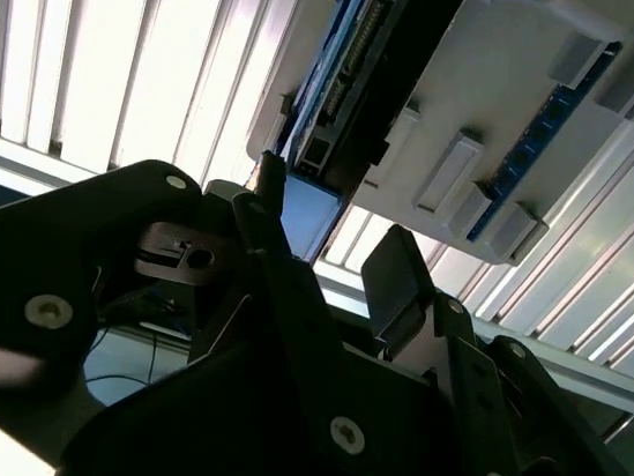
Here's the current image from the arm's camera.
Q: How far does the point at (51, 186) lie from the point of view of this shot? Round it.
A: Its depth is about 32 cm.
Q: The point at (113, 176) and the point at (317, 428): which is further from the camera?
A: the point at (113, 176)
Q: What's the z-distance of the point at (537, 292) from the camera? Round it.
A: Approximately 36 cm.
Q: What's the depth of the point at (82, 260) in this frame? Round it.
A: Estimated at 8 cm.
